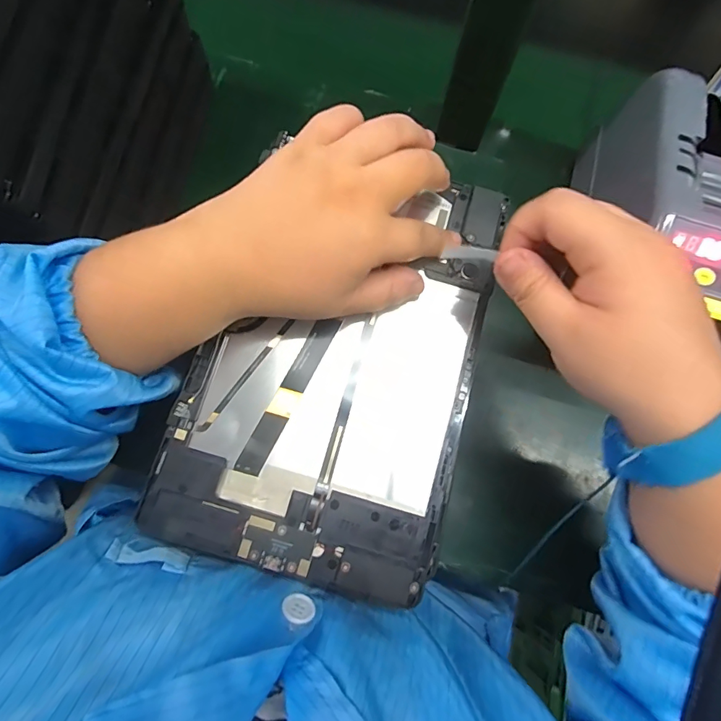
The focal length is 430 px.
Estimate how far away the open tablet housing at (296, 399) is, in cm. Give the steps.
Opposite edges: (456, 184), (334, 594)
Physical size ≈ 23.7 cm
Apparent size = √((456 − 334)² + (594 − 184)²) = 428 px
Depth = focal length × physical size / apparent size = 430 × 23.7 / 428 = 23.8 cm
